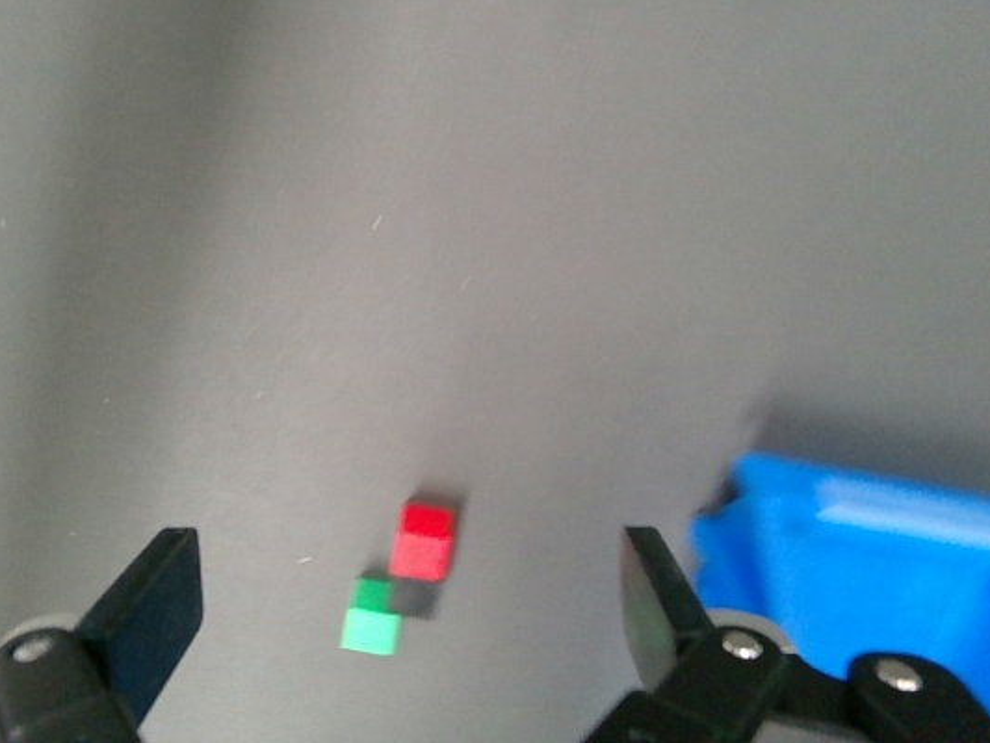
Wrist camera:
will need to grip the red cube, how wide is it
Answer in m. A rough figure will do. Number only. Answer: 0.04
